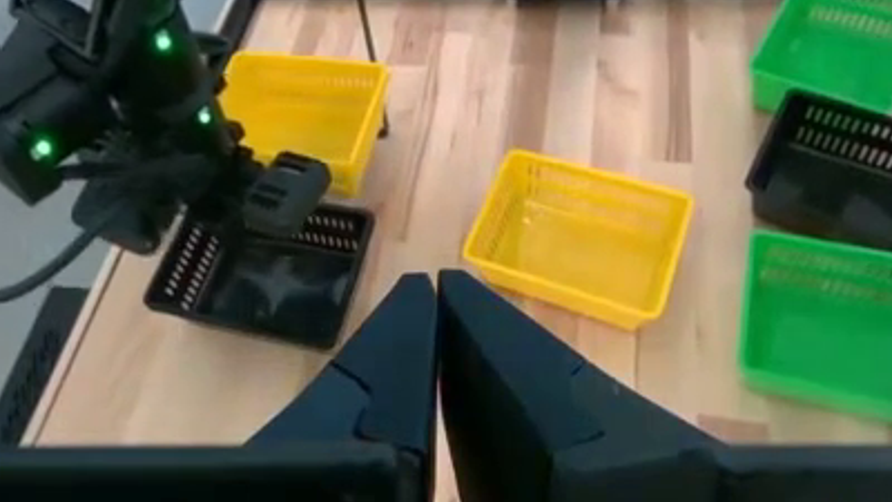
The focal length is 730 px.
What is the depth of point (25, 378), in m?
0.963
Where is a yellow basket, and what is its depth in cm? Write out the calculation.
Position in the image: (576, 235)
Edge pixels: (556, 304), (595, 171)
Size in pixels = √((595 − 556)² + (304 − 171)²) = 139 px
Actual size ≈ 11.8 cm
Distance from the camera = focal length × actual size ÷ size in pixels = 730 × 11.8 ÷ 139 = 62.0 cm
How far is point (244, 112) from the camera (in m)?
0.688
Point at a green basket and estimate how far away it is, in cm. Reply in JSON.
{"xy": [870, 340], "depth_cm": 52.9}
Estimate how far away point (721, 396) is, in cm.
52.9
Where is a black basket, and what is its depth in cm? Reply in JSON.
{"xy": [864, 179], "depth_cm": 60.0}
